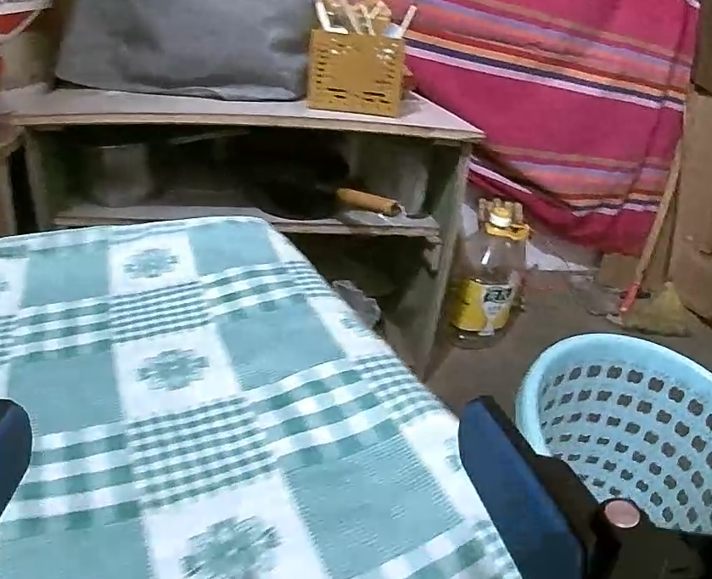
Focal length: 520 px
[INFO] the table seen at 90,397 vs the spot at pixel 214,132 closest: table seen at 90,397
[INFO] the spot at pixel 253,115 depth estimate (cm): 74
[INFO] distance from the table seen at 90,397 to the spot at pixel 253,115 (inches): 22
